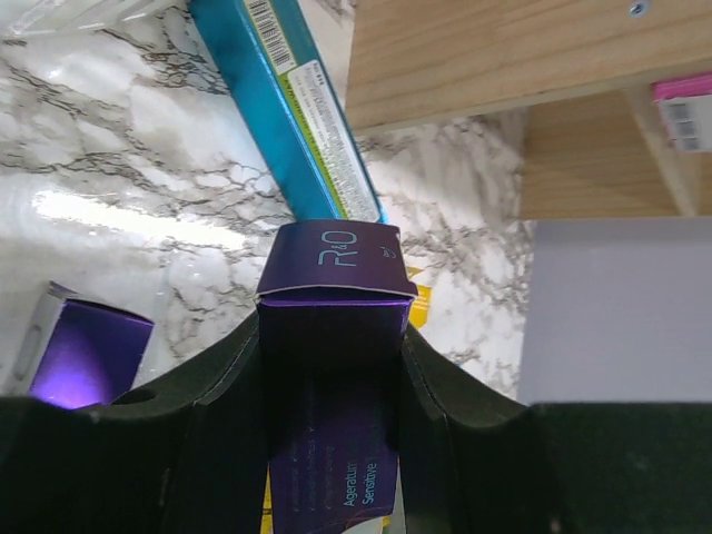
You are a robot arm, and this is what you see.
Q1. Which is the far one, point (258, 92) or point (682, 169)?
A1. Point (682, 169)

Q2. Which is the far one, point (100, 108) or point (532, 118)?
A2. Point (532, 118)

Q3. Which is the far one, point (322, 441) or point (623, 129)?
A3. Point (623, 129)

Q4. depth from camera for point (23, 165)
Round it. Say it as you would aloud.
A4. Twenty centimetres

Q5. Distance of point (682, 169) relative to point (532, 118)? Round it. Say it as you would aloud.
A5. Thirty-two centimetres

